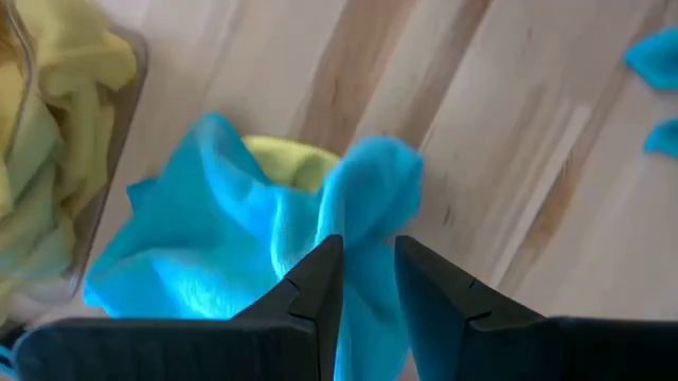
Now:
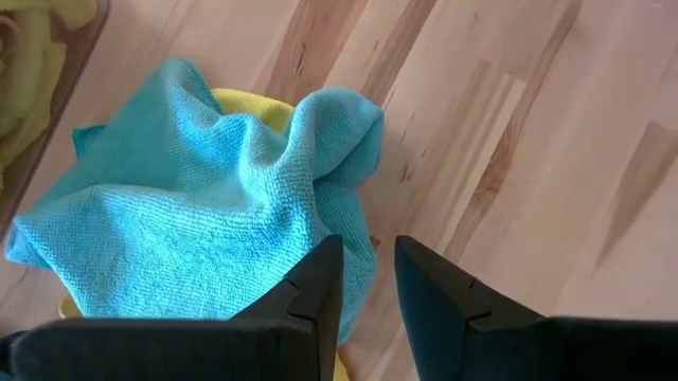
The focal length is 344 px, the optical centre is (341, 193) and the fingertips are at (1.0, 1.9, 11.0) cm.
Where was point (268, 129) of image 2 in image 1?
[300, 196]
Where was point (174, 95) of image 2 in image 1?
[209, 164]
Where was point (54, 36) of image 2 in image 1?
[102, 102]
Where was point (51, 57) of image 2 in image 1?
[101, 124]
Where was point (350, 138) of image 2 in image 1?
[384, 198]
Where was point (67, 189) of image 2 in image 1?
[127, 245]
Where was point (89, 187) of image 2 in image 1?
[143, 253]
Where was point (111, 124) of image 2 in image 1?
[159, 181]
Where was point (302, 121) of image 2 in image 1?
[333, 191]
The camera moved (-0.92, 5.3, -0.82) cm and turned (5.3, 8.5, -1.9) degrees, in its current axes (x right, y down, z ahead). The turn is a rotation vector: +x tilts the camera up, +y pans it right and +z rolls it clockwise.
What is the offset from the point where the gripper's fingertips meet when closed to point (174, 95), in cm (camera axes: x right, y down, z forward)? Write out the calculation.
Match in image 1: (209, 164)
Lens distortion: small
Corrected for the turn = (209, 164) rotated by (-5.3, -8.5, 1.9) degrees = (148, 189)
Disparity in y = 189 - 95 = 94 px
Pixels from centre = 189 - 193 = -4 px
Depth = (focal length * move down - pixels from centre * move ahead) / disparity = (344 * 5.3 - (-4) * (-0.82)) / 94 = (1823.2 - 3.28) / 94 = 1819.92 / 94 = 19.4 cm
Right of the camera = (x - centre x) * depth / focal length = (174 - 341) * 19.4 / 344 = -9.4 cm
Down from the camera = (y - centre y) * depth / focal length = (95 - 193) * 19.4 / 344 = -5.5 cm
From the fingertips = (right, down, depth) - fingertips = (-9.4, -5.5, 19.4) - (1.0, 1.9, 11.0) = (-10.4, -7.4, 8.4) cm
Would closing now pinch that exact spot? no
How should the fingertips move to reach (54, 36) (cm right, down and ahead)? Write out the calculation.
Match in image 1: (102, 102)
Lens distortion: small
Corrected for the turn = (102, 102) rotated by (-5.3, -8.5, 1.9) degrees = (27, 117)
Disparity in y = 117 - 36 = 81 px
Pixels from centre = 117 - 193 = -76 px
Depth = (focal length * move down - pixels from centre * move ahead) / disparity = (344 * 5.3 - (-76) * (-0.82)) / 81 = (1823.2 - 62.32) / 81 = 1760.88 / 81 = 21.7 cm
Right of the camera ≈ -18.3 cm
Down from the camera ≈ -10.0 cm
From the fingertips = (right, down, depth) - fingertips = (-18.3, -10.0, 21.7) - (1.0, 1.9, 11.0) = (-19.3, -11.9, 10.7) cm
Would closing now pinch that exact spot? no
